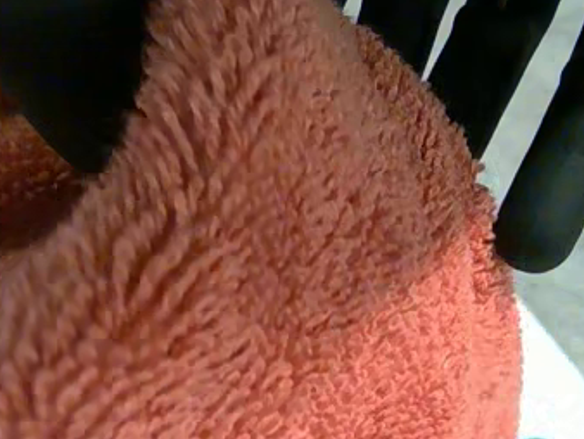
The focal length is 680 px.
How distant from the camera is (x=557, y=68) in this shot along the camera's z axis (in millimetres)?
614

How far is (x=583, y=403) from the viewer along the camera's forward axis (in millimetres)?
603

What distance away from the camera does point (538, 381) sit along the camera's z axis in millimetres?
559

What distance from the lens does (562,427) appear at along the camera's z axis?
0.534m

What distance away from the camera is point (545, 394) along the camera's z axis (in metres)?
0.554
